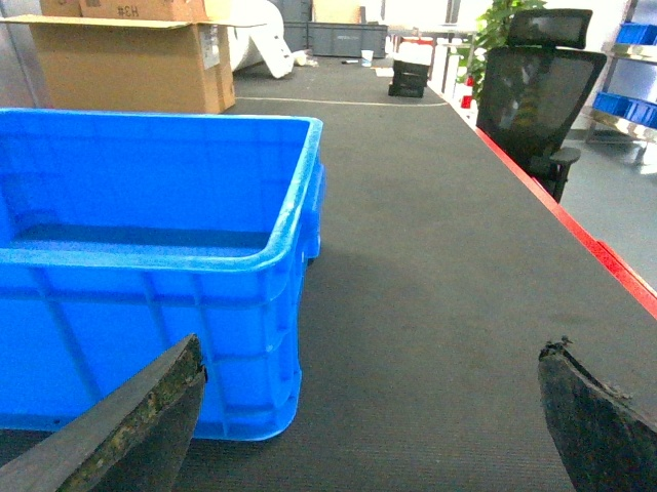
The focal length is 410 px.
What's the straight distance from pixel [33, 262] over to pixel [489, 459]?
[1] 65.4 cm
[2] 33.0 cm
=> [2] 33.0 cm
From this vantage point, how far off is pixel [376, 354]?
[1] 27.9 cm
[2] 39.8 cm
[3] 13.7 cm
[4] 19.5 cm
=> [2] 39.8 cm
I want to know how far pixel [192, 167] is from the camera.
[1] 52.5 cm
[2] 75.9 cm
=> [1] 52.5 cm
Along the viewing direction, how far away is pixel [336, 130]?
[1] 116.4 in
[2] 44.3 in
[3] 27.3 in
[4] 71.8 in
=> [2] 44.3 in
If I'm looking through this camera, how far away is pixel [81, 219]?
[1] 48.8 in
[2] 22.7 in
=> [2] 22.7 in
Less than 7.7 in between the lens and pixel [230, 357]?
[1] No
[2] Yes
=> [1] No
